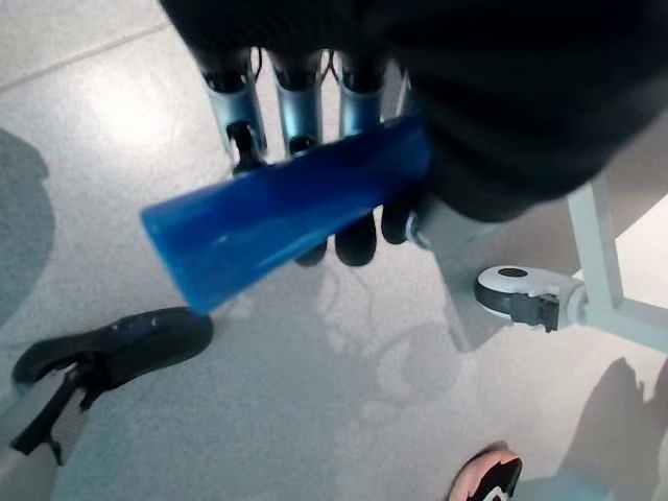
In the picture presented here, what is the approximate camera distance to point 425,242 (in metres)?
0.110

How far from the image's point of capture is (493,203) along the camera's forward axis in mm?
78

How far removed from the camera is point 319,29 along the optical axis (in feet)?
0.215

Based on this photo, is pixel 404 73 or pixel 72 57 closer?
pixel 404 73

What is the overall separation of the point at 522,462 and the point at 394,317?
1.487ft

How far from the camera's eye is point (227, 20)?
0.066m

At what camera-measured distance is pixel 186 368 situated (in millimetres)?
443

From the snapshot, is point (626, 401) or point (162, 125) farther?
point (626, 401)

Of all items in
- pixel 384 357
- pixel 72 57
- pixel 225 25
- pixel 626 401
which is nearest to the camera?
pixel 225 25

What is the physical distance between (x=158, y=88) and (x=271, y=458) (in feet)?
1.756

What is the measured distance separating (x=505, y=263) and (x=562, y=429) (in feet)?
1.518

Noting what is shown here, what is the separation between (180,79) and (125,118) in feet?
0.266

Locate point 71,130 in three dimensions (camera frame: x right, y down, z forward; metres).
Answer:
(-0.311, -0.160, 0.373)

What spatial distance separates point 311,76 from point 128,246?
0.386 meters

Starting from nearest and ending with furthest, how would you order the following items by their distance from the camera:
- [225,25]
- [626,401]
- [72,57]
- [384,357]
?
[225,25] → [72,57] → [384,357] → [626,401]

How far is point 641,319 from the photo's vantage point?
41.0cm

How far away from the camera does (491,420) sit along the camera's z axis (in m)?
0.670

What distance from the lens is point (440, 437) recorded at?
622 millimetres

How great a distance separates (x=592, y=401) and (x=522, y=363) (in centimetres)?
29.9

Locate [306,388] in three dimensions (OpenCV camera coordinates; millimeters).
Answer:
(-54, 187, 507)

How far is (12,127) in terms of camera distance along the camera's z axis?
1.158ft

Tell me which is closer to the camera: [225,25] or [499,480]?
[225,25]

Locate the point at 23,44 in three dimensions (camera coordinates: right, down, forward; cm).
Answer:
(-34.9, -24.8, 34.6)
